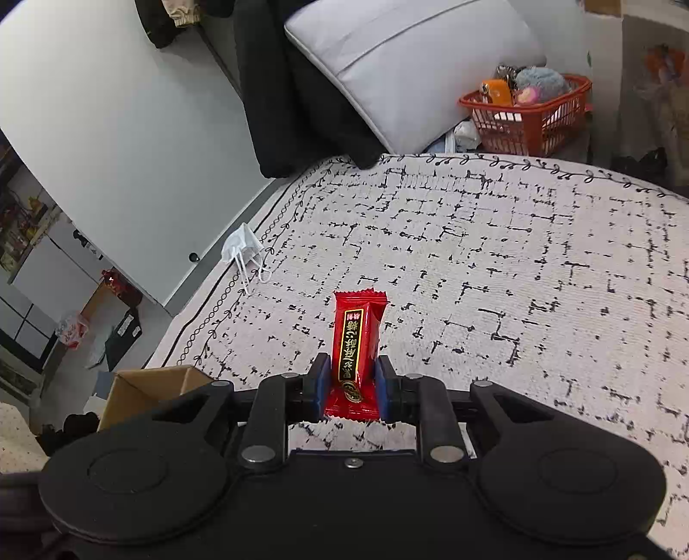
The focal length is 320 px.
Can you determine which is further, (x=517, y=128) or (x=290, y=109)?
(x=290, y=109)

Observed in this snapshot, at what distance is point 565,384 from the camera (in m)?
0.180

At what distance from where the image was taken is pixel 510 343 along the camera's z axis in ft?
0.725

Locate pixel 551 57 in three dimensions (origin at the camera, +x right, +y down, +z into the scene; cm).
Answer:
(37.4, -42.7, 40.4)

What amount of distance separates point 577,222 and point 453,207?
0.137m

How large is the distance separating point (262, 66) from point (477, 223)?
376mm

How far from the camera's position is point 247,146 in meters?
1.359

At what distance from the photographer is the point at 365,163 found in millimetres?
428

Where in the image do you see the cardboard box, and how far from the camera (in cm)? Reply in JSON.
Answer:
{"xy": [150, 383], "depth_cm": 26.9}

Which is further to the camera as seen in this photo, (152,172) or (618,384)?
(152,172)

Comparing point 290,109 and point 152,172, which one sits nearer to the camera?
point 290,109

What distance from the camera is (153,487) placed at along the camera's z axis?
4.0 centimetres

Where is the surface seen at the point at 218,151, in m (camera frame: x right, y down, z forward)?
(-0.600, -0.591, 1.260)

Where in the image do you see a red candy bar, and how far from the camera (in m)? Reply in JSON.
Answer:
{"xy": [355, 345], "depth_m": 0.143}

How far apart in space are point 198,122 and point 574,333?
1.457 metres

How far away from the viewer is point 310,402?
9.1 centimetres

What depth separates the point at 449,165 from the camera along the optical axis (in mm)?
352

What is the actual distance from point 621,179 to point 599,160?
0.570 feet

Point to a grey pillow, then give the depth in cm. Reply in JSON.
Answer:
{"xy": [414, 64], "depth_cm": 36.2}

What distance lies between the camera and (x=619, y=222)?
0.221 meters
